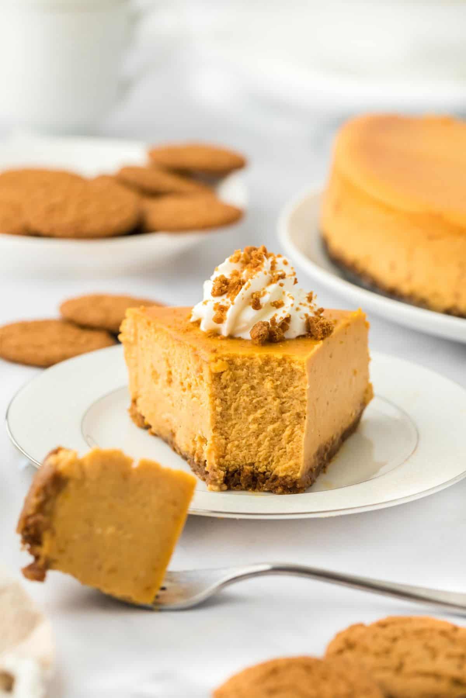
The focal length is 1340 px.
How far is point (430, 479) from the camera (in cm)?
42.2
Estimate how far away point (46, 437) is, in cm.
43.7
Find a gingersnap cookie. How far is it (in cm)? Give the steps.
Position in the image: (83, 210)
Edge pixels: (24, 214), (139, 204)
Apparent span = sqrt((139 - 24)**2 + (214 - 204)**2) = 115 px
True span ~ 5.4 cm
Depth = focal length * true span / apparent span = 1340 * 5.4 / 115 = 62.9 cm
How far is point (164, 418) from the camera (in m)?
0.462
